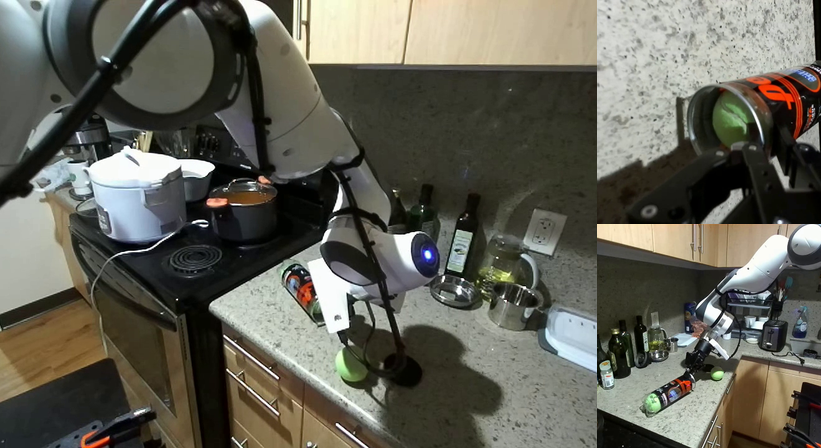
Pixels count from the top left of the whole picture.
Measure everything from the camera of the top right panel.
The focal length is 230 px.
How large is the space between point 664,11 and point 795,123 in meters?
0.134

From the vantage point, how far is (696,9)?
7.75 inches

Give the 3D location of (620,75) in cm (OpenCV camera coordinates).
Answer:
(-6.2, -2.6, 16.5)

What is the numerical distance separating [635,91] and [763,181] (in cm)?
12.2

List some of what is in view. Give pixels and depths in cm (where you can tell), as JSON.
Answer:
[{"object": "clear tennis ball can", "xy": [780, 102]}, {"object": "green ball", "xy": [731, 116], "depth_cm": 17.8}]

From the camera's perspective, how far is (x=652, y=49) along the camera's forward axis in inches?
6.95

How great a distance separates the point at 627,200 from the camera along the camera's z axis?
189 millimetres

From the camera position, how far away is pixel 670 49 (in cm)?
18.8

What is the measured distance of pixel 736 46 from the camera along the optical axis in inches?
9.43

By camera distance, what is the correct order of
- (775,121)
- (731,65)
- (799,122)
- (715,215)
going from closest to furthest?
(775,121) → (799,122) → (731,65) → (715,215)

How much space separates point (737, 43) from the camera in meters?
0.241

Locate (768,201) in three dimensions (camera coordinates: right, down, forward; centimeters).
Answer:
(2.1, 3.1, 7.8)

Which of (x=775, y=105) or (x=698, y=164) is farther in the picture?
(x=775, y=105)

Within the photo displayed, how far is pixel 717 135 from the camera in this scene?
199 mm

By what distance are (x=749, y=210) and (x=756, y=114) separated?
7.8cm

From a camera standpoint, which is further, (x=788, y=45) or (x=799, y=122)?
(x=788, y=45)

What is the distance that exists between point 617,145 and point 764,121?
0.109 m

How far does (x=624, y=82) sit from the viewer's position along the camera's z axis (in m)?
0.168
